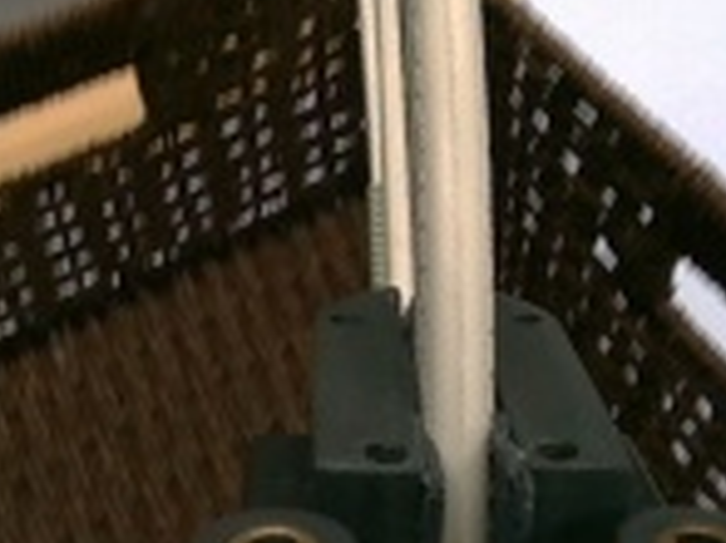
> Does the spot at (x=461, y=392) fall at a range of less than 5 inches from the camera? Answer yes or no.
Yes.
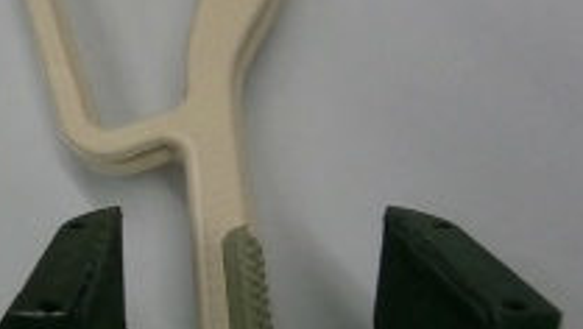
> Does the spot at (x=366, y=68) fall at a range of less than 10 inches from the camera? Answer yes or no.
Yes.
